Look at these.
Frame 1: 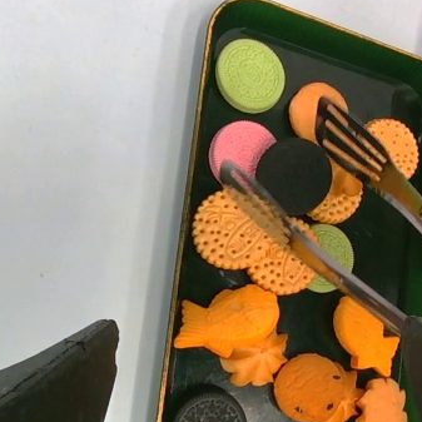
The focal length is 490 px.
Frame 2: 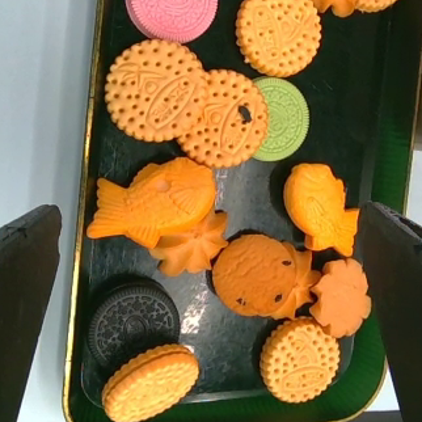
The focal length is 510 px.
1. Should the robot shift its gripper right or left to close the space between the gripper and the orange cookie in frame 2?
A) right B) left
A) right
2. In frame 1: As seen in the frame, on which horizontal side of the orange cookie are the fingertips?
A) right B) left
B) left
